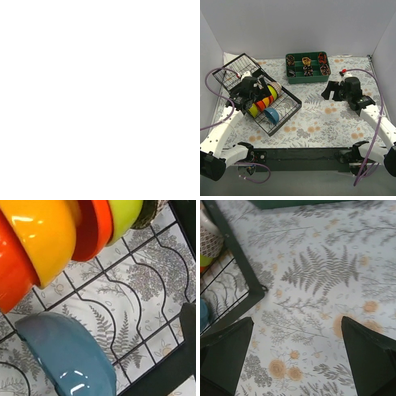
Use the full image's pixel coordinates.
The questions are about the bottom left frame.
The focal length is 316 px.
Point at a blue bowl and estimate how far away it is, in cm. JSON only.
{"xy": [73, 365], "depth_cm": 22.8}
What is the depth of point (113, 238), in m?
0.260
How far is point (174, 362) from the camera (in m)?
0.363
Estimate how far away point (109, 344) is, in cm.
35.9
